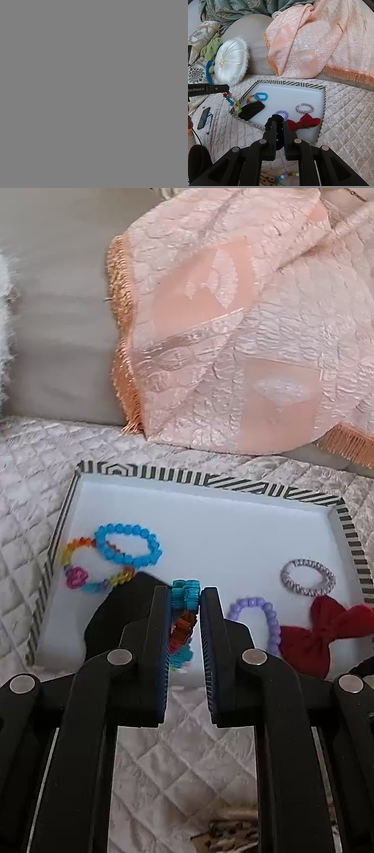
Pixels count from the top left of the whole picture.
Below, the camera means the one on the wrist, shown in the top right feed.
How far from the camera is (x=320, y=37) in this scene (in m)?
0.309

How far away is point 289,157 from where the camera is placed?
0.056m

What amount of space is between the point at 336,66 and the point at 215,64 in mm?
848

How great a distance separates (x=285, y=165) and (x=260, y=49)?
1.969ft

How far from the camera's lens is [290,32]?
1.191ft

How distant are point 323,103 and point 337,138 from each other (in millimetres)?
123

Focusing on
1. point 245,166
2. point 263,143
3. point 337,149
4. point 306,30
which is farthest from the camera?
point 306,30

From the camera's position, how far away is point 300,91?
0.366 metres

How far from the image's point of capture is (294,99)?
1.115ft

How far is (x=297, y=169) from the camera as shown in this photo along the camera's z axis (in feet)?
0.494

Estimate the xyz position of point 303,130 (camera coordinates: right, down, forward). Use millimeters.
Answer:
(64, 107, 232)

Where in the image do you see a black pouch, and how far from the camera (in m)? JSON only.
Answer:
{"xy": [251, 110], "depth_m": 0.302}

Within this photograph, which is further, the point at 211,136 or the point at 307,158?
the point at 211,136

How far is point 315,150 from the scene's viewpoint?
6.0 centimetres

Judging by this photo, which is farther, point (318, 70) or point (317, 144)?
point (318, 70)

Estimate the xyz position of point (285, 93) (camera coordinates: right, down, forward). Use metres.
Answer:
(0.020, 0.001, 0.377)

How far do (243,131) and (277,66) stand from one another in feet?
1.263

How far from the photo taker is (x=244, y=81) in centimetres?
57.7

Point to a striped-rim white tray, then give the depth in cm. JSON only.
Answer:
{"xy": [324, 103], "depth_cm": 27.2}

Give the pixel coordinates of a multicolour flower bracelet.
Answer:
(232,101)

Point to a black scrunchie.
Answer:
(276, 118)
